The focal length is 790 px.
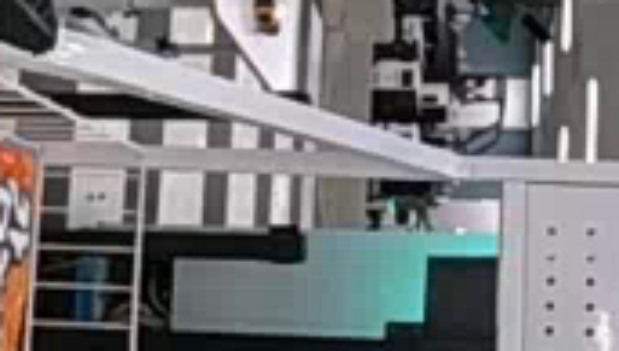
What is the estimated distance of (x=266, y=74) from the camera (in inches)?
68.44

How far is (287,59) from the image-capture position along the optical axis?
188.5 cm

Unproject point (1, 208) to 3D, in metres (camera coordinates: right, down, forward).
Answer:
(-0.170, 0.019, 0.448)

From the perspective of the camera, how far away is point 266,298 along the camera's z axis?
7.669 ft

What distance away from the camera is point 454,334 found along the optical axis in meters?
1.39

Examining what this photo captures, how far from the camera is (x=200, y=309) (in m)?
2.37

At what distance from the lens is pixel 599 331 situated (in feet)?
1.57

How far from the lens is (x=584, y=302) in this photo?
0.48 meters

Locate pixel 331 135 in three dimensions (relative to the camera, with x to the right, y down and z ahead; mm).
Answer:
(12, -20, 417)

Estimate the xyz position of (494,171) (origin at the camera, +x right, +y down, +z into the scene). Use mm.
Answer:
(120, -2, 501)

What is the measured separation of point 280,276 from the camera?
2.35m

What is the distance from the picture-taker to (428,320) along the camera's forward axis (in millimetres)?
1415
